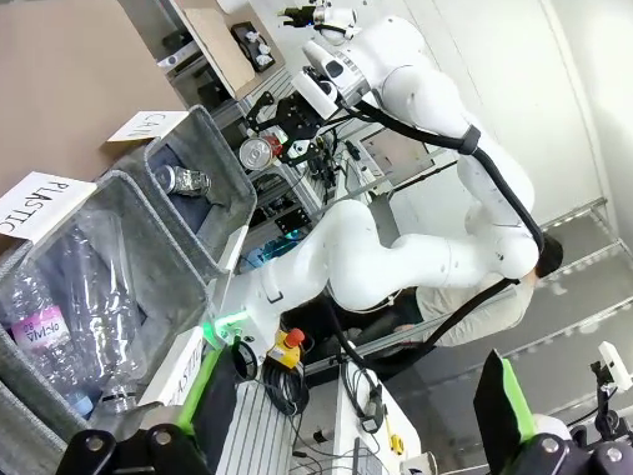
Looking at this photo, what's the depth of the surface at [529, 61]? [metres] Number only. 2.32
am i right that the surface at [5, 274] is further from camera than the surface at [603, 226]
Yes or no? No
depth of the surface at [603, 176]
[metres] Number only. 2.55
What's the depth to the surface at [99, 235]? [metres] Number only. 0.53
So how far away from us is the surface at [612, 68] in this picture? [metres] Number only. 1.87
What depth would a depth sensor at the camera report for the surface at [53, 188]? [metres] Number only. 0.43
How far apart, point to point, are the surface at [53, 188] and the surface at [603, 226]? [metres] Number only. 3.35
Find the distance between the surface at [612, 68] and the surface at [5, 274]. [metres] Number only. 2.54
